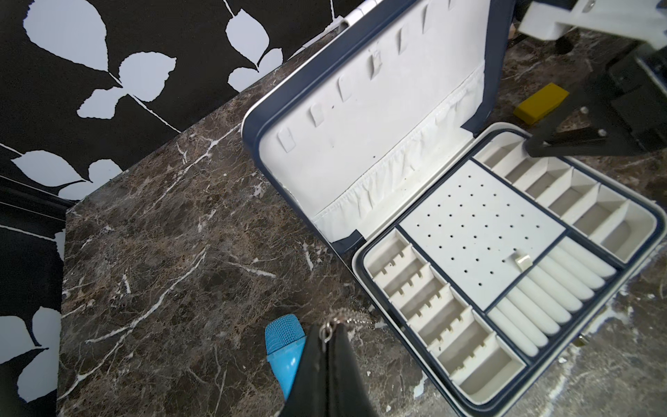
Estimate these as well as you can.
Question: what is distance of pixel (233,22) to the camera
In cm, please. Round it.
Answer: Approximately 45 centimetres.

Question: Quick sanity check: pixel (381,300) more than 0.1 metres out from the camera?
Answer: Yes

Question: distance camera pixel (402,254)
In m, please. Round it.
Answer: Looks like 0.24 metres.

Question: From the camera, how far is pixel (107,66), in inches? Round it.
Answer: Estimated at 16 inches.

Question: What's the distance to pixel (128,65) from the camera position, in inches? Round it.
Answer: Approximately 16 inches.

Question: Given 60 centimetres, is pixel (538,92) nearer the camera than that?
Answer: Yes

